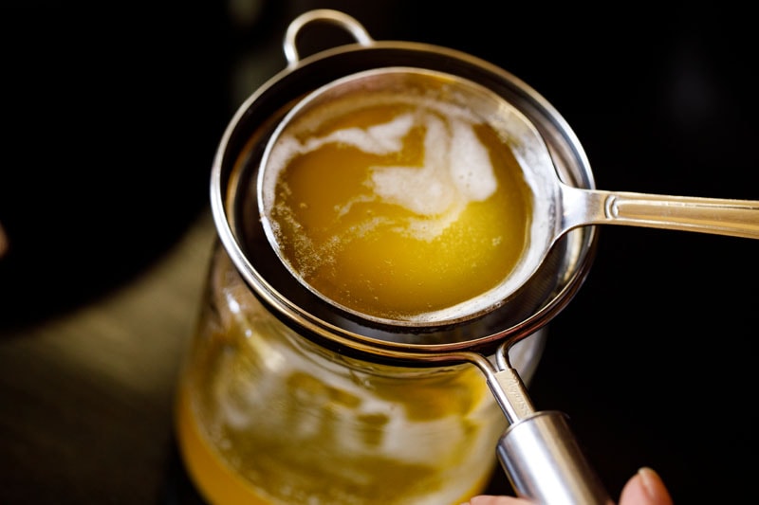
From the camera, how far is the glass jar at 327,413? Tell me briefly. 330 millimeters or so.
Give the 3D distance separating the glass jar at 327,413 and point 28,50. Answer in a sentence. That's roughly 187 millimeters.
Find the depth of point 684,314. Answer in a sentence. Point 684,314 sits about 418 millimeters away.
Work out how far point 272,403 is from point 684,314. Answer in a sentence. It comes to 164 millimeters.
